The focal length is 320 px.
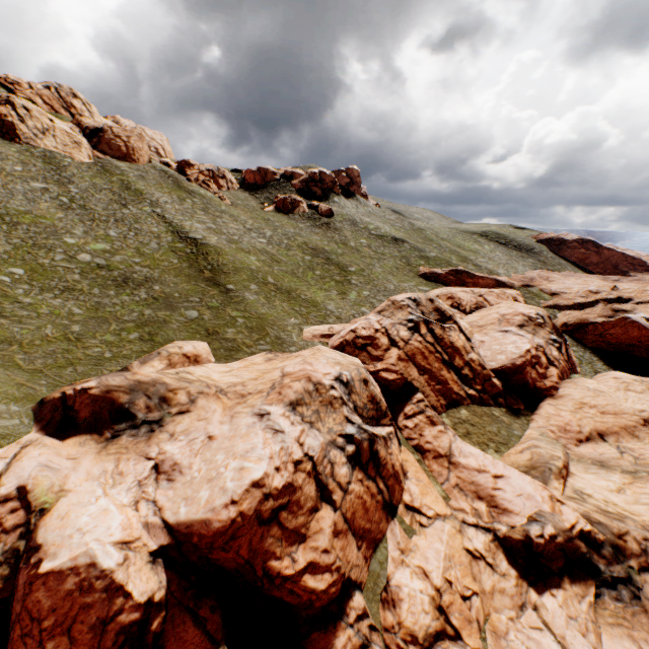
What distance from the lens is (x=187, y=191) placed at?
181 ft

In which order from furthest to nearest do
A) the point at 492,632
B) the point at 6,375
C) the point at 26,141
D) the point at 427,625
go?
the point at 26,141
the point at 6,375
the point at 492,632
the point at 427,625

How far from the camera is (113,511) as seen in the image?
14.0 m

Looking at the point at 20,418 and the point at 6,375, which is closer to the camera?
the point at 20,418

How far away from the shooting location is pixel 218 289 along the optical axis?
35781 millimetres

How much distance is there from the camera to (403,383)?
2736 centimetres

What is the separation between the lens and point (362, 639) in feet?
47.9

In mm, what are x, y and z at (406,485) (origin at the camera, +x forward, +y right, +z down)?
(21391, 5381, 10595)

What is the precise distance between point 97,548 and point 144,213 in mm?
42500

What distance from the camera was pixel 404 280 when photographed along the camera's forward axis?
52.8 meters

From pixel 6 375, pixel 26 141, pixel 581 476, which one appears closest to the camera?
pixel 6 375

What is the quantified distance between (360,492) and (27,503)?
15035mm

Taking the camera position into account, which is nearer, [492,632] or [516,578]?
[492,632]

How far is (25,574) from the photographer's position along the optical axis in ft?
38.9

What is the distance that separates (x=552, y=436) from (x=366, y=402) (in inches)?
729

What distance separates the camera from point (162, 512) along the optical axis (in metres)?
14.2

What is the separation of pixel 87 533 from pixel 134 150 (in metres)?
63.3

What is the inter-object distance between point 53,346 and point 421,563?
28.2 metres

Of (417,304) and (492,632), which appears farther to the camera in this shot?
(417,304)

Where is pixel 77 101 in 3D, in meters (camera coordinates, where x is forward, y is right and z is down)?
(67.94, -51.70, -46.60)

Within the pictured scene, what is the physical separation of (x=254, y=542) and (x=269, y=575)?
1650mm

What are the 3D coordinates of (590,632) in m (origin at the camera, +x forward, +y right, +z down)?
(16.00, 13.12, 15.18)

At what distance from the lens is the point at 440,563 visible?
1711 cm
